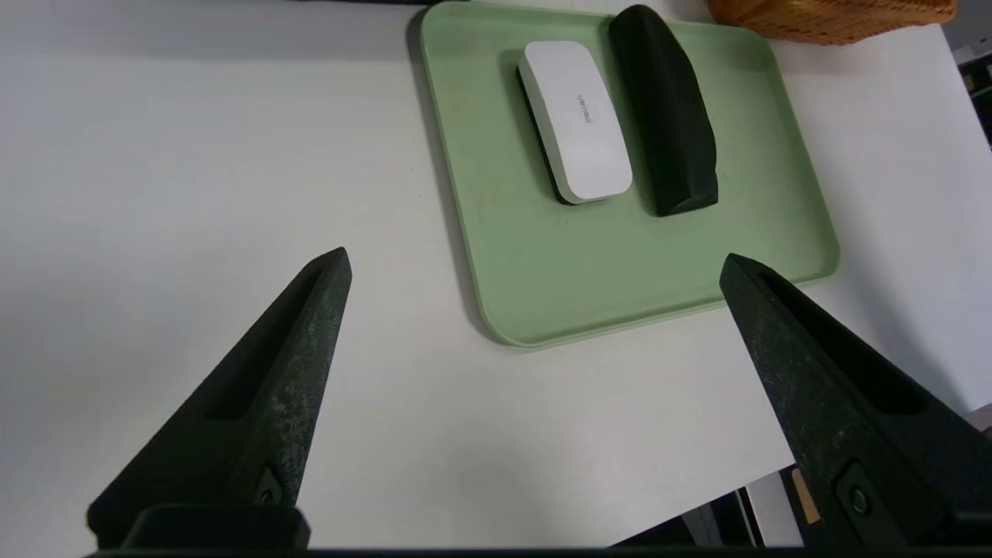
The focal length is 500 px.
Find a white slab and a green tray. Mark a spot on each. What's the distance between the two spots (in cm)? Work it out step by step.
White slab: at (576, 120), depth ≈ 36.6 cm
Green tray: at (620, 271), depth ≈ 38.9 cm
Gap across the image ≈ 11.6 cm
Depth gap = 38.9 - 36.6 = 2.3 cm
Total distance = √(gap across the image² + depth gap²) = √(11.6² + 2.3²) = 11.8 cm
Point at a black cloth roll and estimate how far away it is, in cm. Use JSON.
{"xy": [666, 109], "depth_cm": 40.1}
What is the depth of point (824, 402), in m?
0.083
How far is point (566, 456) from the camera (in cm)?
33.9
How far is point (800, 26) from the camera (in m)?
0.510
